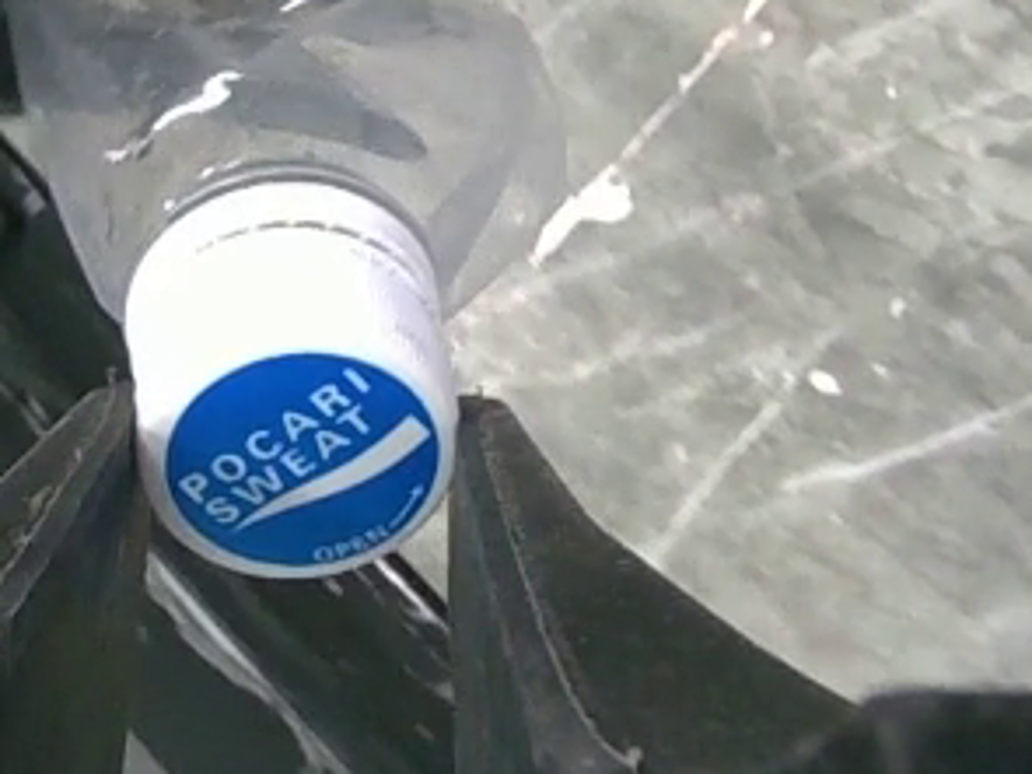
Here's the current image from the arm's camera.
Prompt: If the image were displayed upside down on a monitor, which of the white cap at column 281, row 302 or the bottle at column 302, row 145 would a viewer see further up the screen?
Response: the white cap

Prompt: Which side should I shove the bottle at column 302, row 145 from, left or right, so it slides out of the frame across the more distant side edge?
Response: left

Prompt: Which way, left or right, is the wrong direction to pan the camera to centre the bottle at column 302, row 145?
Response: right

